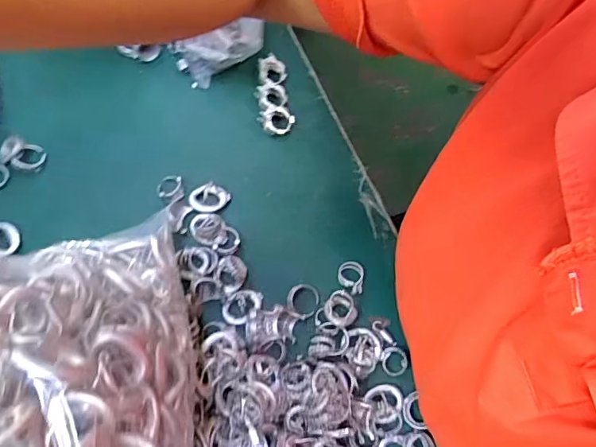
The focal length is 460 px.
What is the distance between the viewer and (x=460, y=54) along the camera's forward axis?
0.22 metres

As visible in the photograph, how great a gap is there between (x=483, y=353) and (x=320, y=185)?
24.4 centimetres

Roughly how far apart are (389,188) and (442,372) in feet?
3.03

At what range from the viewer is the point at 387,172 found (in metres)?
1.15

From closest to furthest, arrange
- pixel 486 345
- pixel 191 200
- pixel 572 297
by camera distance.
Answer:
pixel 572 297, pixel 486 345, pixel 191 200

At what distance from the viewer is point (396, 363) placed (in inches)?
15.46

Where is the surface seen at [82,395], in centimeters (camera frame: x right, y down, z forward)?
(-9.0, 7.2, 19.2)

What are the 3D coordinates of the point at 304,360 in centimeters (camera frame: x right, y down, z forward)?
(0.6, 11.5, 38.5)

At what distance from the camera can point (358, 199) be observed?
44.4cm

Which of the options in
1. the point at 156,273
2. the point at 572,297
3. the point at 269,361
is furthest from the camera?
the point at 269,361

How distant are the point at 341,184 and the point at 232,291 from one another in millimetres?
146

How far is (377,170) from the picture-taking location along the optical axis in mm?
1174

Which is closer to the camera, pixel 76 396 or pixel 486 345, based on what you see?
pixel 76 396

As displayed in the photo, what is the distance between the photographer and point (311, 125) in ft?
1.55

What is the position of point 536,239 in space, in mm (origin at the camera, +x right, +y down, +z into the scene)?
(108, 7, 209)

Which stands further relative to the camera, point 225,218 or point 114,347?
point 225,218

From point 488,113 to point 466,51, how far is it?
3.1 cm

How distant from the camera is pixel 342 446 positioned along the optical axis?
349 millimetres

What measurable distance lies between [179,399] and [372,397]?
0.600 feet

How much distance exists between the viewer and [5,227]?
421 millimetres

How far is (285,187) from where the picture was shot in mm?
445

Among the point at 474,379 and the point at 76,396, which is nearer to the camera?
the point at 76,396

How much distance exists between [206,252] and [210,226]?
24mm
